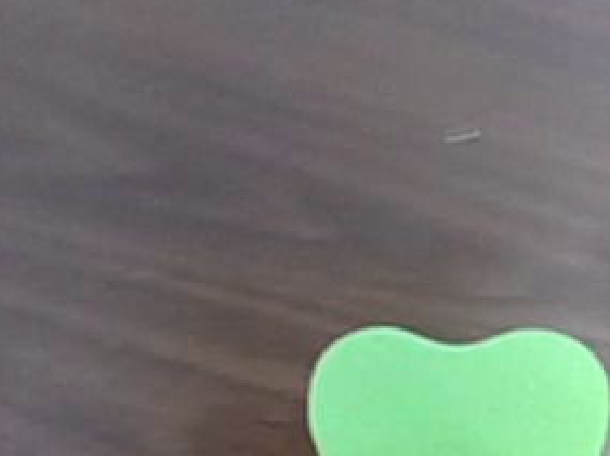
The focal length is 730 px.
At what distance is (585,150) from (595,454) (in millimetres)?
196

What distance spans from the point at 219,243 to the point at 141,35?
98 millimetres

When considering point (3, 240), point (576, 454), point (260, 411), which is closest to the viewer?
point (576, 454)

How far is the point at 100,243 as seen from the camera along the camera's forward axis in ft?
0.812

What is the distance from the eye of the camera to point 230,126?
0.870 ft

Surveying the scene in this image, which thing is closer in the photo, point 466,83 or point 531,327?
point 531,327

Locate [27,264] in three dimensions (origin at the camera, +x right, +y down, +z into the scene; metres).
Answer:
(-0.098, 0.014, 0.245)

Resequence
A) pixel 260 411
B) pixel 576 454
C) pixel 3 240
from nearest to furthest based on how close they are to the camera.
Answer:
pixel 576 454 → pixel 260 411 → pixel 3 240

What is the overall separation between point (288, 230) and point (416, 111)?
6.7cm

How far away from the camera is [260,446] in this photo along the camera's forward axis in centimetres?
21.8

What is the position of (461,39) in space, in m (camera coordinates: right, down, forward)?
(0.062, -0.075, 0.279)

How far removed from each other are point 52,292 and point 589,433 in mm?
198

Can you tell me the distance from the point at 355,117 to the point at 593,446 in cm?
19.5

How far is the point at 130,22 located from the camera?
0.287m

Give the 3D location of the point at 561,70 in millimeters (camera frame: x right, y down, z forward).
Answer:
(101, -63, 272)

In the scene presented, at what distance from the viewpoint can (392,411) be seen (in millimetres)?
90

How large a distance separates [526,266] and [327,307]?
0.226 ft

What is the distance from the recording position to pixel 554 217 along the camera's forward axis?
0.246 meters

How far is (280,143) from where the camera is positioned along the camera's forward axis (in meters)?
0.261

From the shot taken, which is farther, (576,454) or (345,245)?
(345,245)

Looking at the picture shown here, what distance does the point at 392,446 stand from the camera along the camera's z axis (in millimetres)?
89

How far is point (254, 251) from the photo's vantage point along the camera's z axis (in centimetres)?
24.4

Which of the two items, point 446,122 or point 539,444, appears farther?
point 446,122
